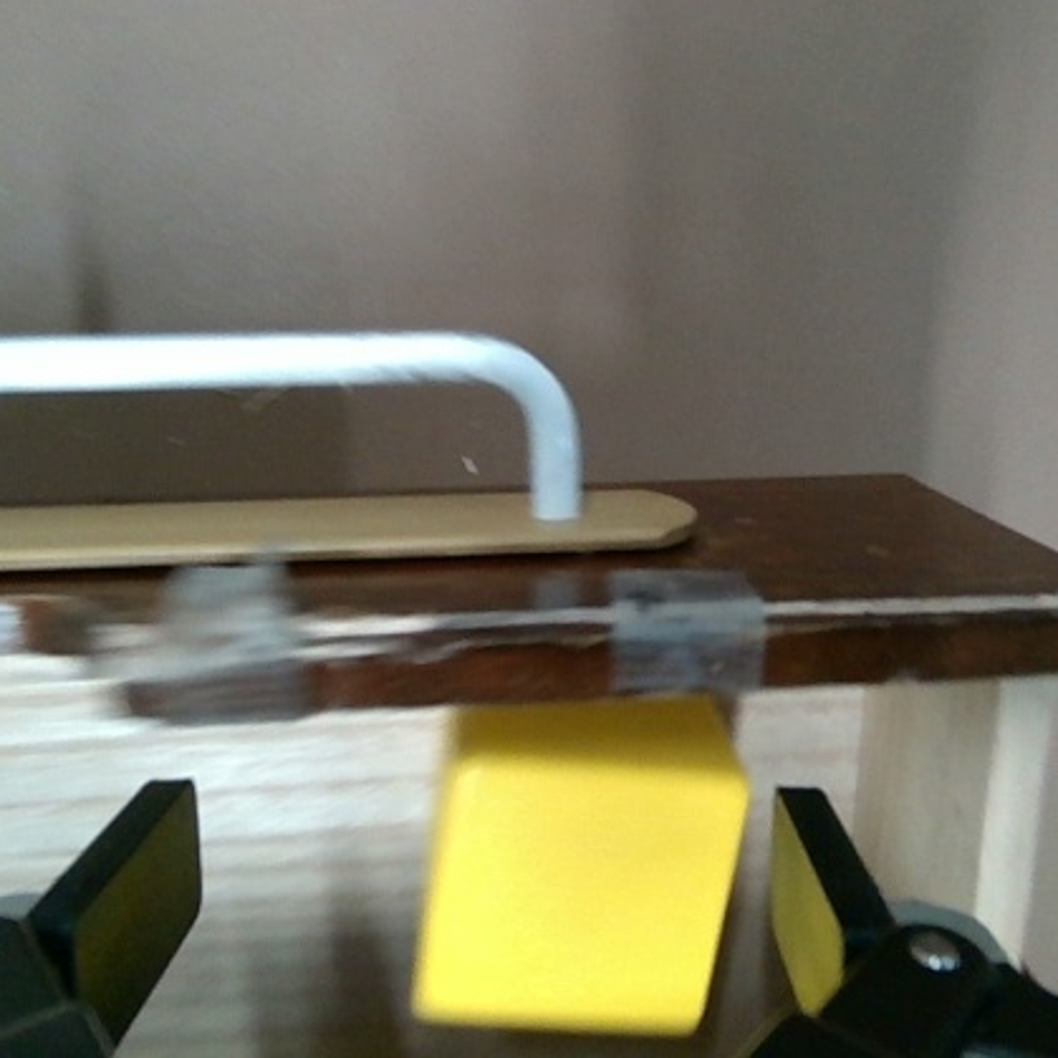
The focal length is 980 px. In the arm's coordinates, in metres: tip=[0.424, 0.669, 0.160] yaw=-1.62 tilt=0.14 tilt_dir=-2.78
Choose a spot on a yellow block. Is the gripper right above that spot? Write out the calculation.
Yellow block: at (579, 897)
Where the gripper would land: (495, 811)
Error right in the picture ~ 0.014 m
Error up in the picture ~ -0.016 m
Picture right, in the arm's axes = (cos(yaw), sin(yaw)) = (cos(-1.62), sin(-1.62)) = (-0.049, -0.999)
Picture up, in the arm's axes = (-sin(yaw), cos(yaw)) = (0.999, -0.049)
Move = error right * picture right + error up * picture up = 0.014 * (-0.049, -0.999) + (-0.016) * (0.999, -0.049) = (-0.017, -0.013) m
New position = tip + move = (0.424, 0.669) + (-0.017, -0.013) = (0.407, 0.656) m
Length of the move = sqrt((-0.017)**2 + (-0.013)**2) = 0.021 m
Lined up (within 0.02 m)? 0.021 >= 0.02, so no
